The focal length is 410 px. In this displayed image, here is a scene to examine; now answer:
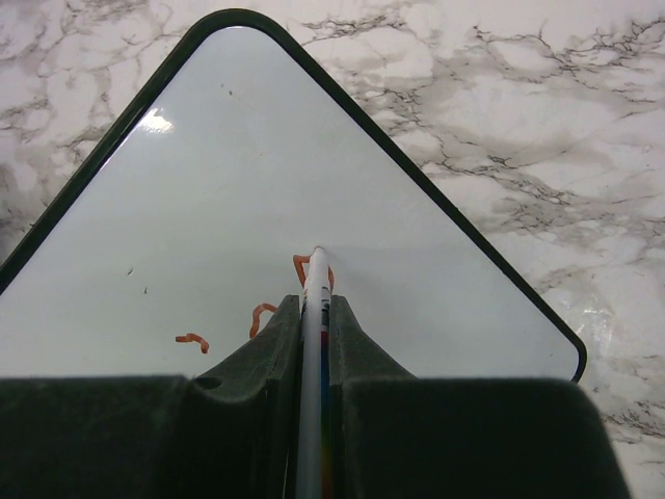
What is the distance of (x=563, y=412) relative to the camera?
1.28 inches

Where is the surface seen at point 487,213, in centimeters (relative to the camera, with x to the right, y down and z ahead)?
(12.1, -3.0, 32.3)

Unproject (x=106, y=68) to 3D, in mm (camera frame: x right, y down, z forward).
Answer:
(-264, -212, 465)

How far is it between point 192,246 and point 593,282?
0.28m

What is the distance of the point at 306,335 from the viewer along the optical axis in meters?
0.12

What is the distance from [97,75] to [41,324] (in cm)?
41.4

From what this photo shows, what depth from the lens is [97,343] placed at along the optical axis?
173 millimetres

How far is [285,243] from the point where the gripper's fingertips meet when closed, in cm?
4.6

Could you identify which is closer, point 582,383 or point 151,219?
point 151,219

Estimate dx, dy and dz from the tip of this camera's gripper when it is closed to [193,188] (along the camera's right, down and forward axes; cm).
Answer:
(-5.2, -4.5, 1.8)

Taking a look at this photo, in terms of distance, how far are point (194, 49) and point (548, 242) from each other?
27.3 cm

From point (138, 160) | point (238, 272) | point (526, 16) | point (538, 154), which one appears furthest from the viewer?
point (526, 16)

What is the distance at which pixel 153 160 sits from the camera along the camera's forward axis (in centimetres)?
15.9

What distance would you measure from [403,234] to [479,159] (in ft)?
0.55

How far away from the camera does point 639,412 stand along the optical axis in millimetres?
274

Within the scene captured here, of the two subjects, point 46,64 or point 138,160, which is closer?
point 138,160

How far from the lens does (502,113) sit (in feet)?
1.09

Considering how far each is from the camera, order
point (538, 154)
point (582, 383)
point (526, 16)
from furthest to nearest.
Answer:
1. point (526, 16)
2. point (538, 154)
3. point (582, 383)

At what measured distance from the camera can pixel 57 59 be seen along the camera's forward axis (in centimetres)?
49.0

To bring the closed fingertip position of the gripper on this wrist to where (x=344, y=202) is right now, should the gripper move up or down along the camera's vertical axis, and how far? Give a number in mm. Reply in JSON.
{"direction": "up", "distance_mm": 42}

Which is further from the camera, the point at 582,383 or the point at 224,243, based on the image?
the point at 582,383

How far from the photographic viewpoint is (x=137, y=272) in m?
0.17

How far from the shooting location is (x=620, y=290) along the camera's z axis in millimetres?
289

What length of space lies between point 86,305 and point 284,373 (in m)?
0.12

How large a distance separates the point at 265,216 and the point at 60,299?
0.293 feet

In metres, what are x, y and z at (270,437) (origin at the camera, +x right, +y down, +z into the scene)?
(-0.011, 0.032, 0.071)

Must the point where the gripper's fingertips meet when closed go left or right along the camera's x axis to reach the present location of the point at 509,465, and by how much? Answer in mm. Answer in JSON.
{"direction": "right", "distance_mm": 19}
